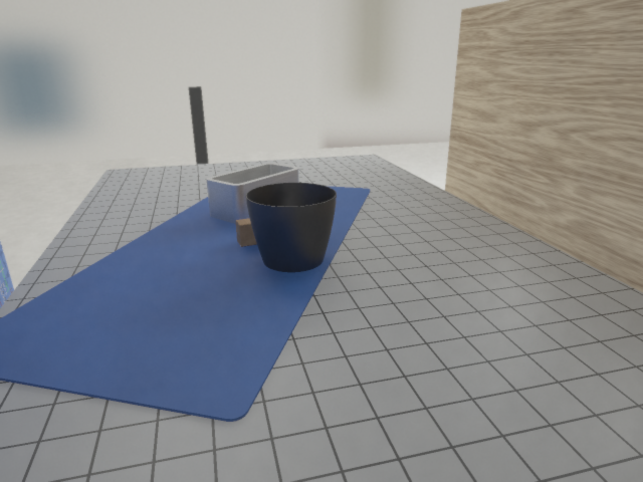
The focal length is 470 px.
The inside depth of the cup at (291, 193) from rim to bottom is 7.4 centimetres.
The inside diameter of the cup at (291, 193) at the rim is 9.4 centimetres.
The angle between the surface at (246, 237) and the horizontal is 90°.
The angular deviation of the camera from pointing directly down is 69°.
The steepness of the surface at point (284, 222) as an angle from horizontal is 83°.
